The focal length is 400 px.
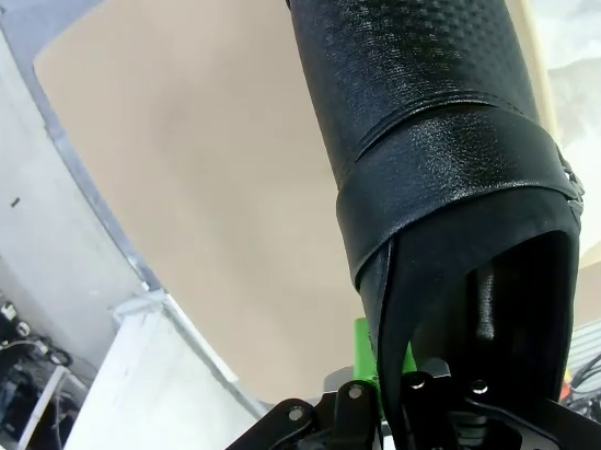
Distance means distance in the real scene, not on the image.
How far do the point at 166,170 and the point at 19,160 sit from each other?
1482 millimetres

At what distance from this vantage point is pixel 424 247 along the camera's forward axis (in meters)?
0.084

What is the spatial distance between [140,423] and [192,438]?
0.337 meters

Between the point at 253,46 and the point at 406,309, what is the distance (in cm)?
30.0

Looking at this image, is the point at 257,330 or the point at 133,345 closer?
the point at 257,330

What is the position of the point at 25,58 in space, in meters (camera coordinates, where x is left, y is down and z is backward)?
(1.061, -0.647, -1.178)

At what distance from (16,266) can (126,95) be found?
194.9cm

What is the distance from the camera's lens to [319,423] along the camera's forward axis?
0.321 ft

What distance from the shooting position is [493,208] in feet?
0.263

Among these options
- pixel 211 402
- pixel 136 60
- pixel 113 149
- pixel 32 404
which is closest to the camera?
pixel 136 60

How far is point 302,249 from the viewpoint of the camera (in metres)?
0.438

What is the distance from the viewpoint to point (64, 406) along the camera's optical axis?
2175 mm

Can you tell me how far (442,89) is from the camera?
3.67 inches

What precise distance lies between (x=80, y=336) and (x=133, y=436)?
2.964ft

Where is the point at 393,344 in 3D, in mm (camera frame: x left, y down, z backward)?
(-23, 30, -94)

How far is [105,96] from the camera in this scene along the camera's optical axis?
0.355 meters

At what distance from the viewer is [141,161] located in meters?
0.392

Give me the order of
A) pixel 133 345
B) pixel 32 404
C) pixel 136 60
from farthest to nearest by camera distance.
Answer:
1. pixel 32 404
2. pixel 133 345
3. pixel 136 60

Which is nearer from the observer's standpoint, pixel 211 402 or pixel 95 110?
pixel 95 110

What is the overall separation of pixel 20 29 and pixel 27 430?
2.186 meters

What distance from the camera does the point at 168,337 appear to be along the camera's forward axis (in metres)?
1.753

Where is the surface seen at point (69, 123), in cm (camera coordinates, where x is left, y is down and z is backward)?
(24.9, -11.1, -37.1)

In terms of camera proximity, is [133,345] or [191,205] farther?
[133,345]
